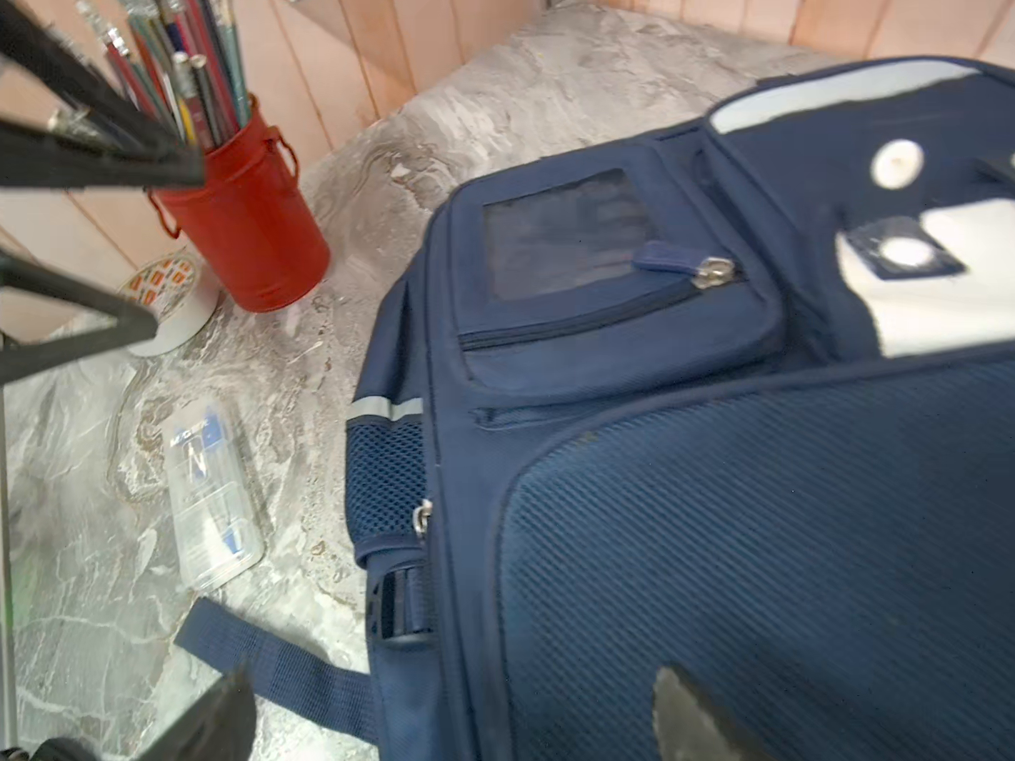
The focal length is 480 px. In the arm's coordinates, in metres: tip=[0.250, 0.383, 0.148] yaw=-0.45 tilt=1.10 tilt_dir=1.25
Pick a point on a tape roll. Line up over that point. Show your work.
Tape roll: pixel (171, 294)
Where the gripper would land: (483, 711)
Gap right in the image ≈ -0.259 m
Gap up in the image ≈ 0.294 m
Image right, in the arm's axes = (cos(yaw), sin(yaw)) = (cos(-0.45), sin(-0.45)) = (0.900, -0.435)
Image up, in the arm's axes = (-sin(yaw), cos(yaw)) = (0.435, 0.900)
Move = gap right × image right + gap up × image up = -0.259 × (0.900, -0.435) + 0.294 × (0.435, 0.900) = (-0.105, 0.377) m
Goal = tip + move = (0.250, 0.383) + (-0.105, 0.377) = (0.145, 0.760) m
Distance to move = √((-0.105)² + 0.377²) = 0.391 m
Already lined up (within 0.02 m)? 0.391 ≥ 0.02, so no
